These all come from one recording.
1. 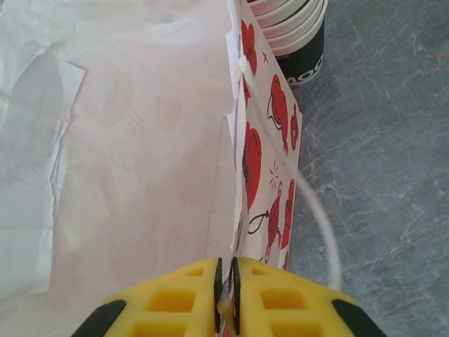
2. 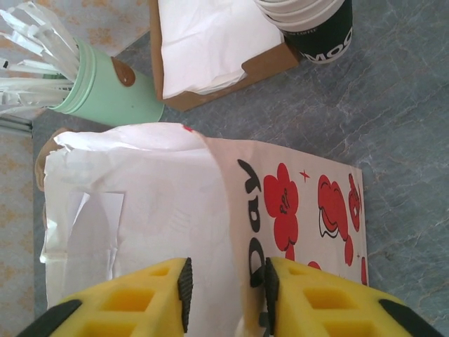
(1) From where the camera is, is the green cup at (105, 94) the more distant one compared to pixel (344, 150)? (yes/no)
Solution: yes
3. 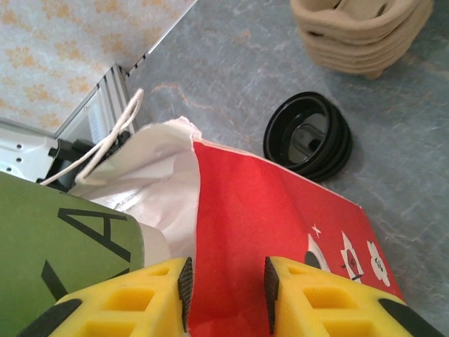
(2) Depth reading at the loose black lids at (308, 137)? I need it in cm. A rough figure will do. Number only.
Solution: 29
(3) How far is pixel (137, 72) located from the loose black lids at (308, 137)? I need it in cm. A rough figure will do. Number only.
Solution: 46
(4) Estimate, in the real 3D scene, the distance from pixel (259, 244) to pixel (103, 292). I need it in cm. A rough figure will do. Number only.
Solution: 6
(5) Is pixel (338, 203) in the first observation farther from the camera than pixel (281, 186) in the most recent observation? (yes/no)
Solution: yes
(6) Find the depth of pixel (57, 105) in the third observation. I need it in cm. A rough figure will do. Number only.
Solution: 70
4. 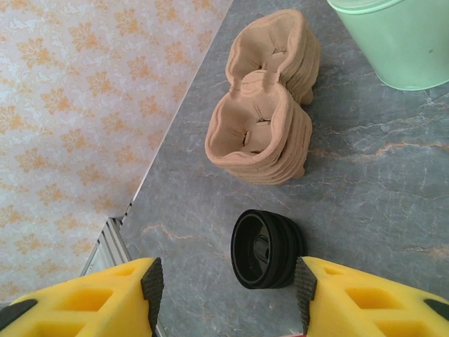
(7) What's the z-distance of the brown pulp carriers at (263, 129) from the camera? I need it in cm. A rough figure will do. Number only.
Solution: 34
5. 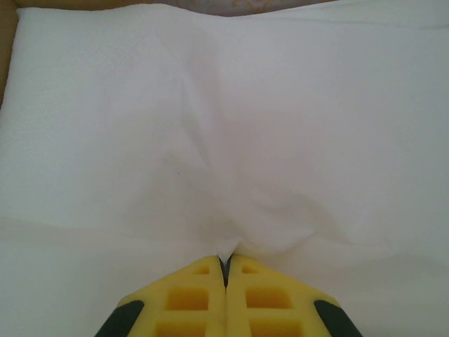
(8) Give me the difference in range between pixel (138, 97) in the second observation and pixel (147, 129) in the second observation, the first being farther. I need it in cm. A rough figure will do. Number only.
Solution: 31
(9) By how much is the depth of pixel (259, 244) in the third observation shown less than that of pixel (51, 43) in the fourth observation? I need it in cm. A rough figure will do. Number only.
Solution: 41
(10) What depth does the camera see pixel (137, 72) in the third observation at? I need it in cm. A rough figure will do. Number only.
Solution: 60
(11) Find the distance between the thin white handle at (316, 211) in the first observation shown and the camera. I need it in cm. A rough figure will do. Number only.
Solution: 32
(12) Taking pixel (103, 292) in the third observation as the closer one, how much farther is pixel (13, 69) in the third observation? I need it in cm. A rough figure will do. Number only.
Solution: 53
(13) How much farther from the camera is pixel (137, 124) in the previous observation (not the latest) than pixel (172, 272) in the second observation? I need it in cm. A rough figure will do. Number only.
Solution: 61
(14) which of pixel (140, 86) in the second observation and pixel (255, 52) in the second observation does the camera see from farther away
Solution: pixel (140, 86) in the second observation
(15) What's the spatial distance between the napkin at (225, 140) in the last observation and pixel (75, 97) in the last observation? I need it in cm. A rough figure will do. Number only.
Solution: 6
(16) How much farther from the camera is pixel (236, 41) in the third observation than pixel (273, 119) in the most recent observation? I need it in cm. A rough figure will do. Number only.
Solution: 34
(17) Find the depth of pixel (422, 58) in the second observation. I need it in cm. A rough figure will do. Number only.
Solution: 29
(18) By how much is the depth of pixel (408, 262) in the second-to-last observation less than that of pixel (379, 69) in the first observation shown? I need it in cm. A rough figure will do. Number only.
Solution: 5
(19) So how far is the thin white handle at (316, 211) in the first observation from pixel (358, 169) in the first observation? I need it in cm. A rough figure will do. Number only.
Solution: 7
